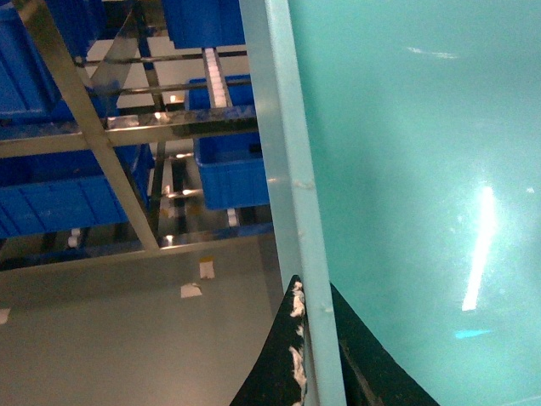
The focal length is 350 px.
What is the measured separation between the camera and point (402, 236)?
0.164m

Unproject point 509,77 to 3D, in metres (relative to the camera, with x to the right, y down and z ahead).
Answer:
(0.127, -0.067, 0.183)

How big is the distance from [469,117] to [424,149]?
32mm

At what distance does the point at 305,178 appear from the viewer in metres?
0.069

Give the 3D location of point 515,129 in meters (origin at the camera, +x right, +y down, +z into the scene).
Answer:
(0.129, -0.039, 0.181)

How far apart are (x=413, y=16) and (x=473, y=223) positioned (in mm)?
108

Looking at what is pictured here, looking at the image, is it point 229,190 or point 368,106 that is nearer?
point 368,106

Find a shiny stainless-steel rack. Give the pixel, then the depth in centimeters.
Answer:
(100, 135), 58.0 centimeters

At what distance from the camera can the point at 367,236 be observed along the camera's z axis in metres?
0.162

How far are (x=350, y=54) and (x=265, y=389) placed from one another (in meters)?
0.155

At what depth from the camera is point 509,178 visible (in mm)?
177

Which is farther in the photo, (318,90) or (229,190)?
(229,190)

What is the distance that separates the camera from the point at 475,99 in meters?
0.179

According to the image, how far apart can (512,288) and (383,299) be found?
0.221 feet

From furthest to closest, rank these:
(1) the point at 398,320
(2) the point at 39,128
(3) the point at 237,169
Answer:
1. (3) the point at 237,169
2. (2) the point at 39,128
3. (1) the point at 398,320

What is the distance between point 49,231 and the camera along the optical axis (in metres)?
0.918

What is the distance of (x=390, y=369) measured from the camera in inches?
2.55

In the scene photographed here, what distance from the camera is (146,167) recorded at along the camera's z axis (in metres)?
1.049
